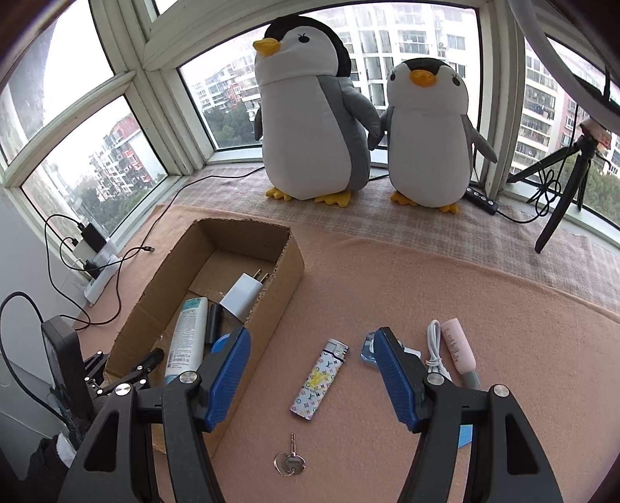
Operator: Estimate the distance from the camera to the spot at pixel 278,336. No need to be exact.
Robot: about 0.25 meters
Operator: Which lies at a shorter distance from the camera: the patterned lighter near 320,381 or the open cardboard box near 289,267?
Robot: the patterned lighter
Operator: Would the pink blanket near 388,279 be more than 0.2 meters from the camera in this shot?
Robot: yes
Operator: Distance of the white lotion tube near 186,337 from the lens? No need to be exact.
Robot: about 0.23 meters
